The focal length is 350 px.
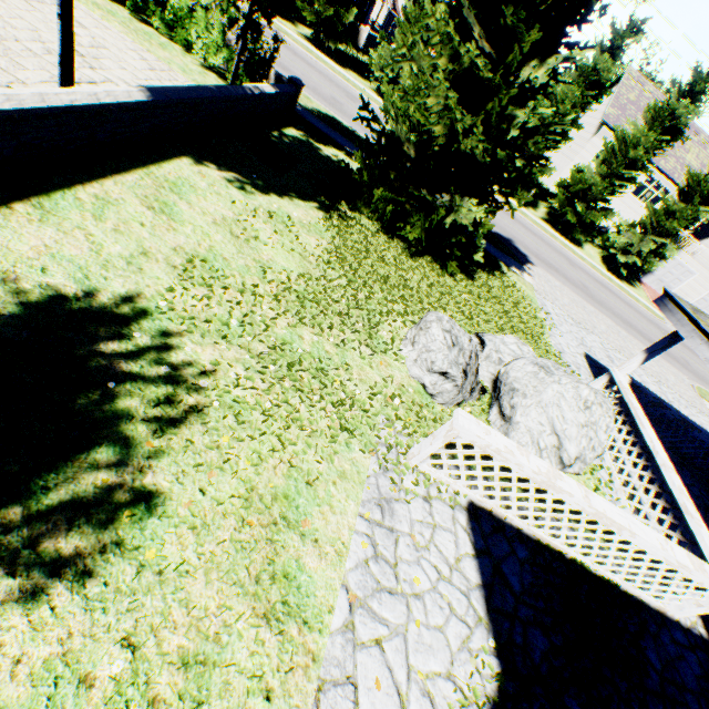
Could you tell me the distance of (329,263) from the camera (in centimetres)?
710

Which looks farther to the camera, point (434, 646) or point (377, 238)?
point (377, 238)

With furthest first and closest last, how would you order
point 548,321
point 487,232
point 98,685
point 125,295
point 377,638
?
point 487,232
point 548,321
point 125,295
point 377,638
point 98,685

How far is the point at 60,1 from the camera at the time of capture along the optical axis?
5121mm

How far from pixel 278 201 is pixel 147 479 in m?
6.39

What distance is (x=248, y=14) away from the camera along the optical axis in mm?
9070

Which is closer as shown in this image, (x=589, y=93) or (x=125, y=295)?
(x=125, y=295)

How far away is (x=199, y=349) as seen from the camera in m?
4.33

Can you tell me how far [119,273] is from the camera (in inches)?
174

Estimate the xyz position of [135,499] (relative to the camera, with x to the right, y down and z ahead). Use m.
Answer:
(-1.88, 1.24, 3.05)

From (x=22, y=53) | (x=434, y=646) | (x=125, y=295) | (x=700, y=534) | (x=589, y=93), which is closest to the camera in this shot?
(x=434, y=646)

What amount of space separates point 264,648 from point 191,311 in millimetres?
3693

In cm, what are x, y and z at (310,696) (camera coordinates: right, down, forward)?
(-35, 272, 282)

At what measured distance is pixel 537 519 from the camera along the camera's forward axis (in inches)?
214

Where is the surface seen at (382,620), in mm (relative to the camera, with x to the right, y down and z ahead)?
(274, 2583, 3438)

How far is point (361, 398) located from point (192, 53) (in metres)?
12.6

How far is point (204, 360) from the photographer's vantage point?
4.26 metres

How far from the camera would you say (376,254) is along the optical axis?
842 centimetres

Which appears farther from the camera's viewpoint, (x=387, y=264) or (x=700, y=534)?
(x=387, y=264)

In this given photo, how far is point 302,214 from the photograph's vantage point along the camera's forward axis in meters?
7.94

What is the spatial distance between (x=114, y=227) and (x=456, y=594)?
250 inches

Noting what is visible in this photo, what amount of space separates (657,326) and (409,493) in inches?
1089

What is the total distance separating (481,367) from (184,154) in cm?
729
